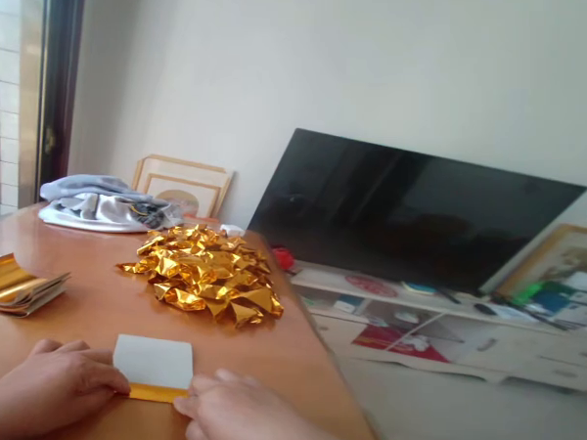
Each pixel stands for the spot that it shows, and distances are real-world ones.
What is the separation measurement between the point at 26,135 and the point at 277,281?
1.29m

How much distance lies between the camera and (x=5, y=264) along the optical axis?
1.290 ft

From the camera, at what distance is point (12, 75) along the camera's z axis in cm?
104.6

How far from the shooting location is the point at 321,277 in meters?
1.68

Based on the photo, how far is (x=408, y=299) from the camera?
1.77 meters

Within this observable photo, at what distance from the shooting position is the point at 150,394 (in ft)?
0.95

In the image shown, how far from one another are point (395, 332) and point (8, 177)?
2.33 metres

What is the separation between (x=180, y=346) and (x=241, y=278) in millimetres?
258

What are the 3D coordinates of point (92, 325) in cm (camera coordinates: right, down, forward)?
(-28.4, 20.4, 37.5)

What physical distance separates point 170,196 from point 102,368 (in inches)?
57.25

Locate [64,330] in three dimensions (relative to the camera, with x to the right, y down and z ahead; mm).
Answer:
(-310, 203, 341)

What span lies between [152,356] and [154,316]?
0.13 m

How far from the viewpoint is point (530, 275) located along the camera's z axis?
225.4 centimetres

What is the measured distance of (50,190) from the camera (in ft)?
2.79

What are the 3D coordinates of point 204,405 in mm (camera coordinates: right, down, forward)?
(-67, 209, 230)

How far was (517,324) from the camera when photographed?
1994 mm

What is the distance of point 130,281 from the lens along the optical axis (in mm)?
560
